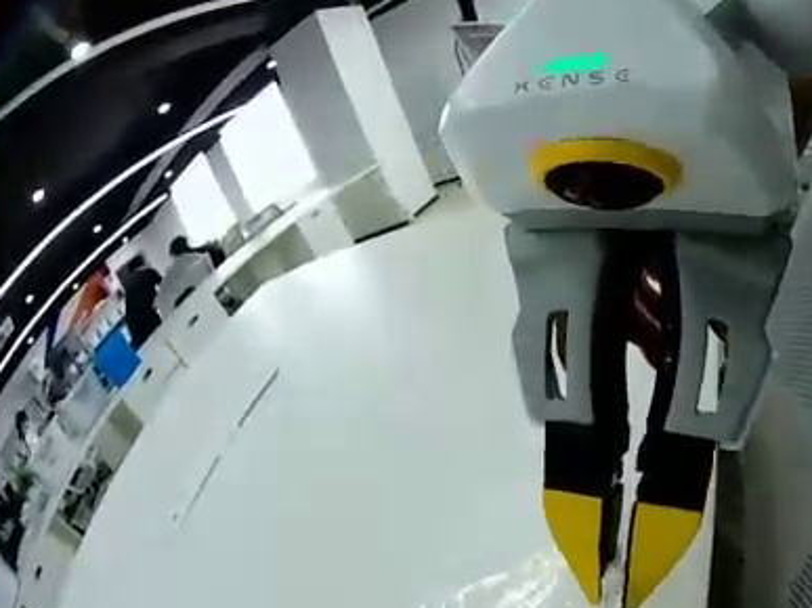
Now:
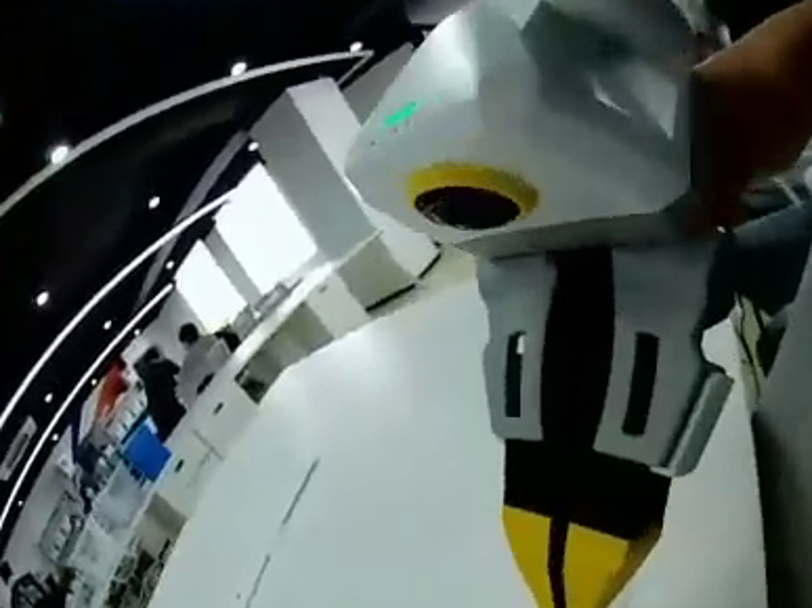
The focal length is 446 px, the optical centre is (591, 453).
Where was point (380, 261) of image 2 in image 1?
[377, 193]
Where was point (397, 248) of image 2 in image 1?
[395, 183]
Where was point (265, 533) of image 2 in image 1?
[214, 441]
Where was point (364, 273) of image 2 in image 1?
[358, 204]
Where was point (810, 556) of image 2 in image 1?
[758, 521]
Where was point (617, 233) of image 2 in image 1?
moved
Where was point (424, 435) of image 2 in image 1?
[384, 355]
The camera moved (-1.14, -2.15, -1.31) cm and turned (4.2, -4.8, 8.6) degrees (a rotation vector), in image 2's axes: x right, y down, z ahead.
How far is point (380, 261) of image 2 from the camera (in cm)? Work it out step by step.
Same point in image 1: (377, 193)
Lens distortion: too large to triangulate
Estimated depth ≈ 339.3 cm
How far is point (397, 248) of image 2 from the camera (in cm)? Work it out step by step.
Same point in image 1: (395, 183)
Lens distortion: too large to triangulate
Estimated depth ≈ 345.9 cm
